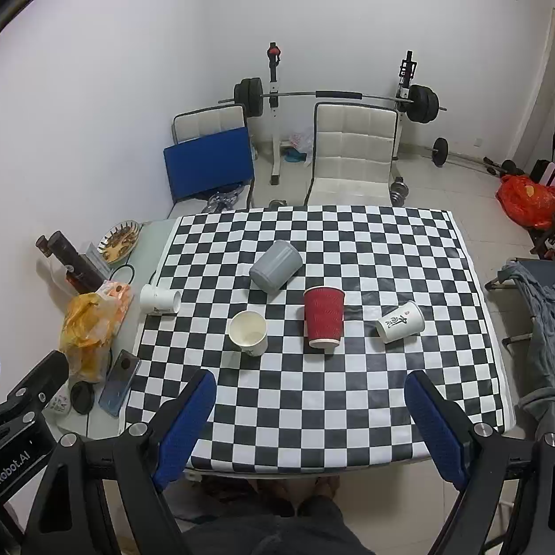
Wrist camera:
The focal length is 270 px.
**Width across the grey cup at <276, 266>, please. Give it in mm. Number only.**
84

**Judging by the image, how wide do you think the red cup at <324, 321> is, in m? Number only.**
0.080

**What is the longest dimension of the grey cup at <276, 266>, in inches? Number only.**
4.9

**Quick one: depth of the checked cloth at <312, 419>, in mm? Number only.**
501

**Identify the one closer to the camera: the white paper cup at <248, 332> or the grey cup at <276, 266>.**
white paper cup

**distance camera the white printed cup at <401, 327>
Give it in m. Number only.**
0.540

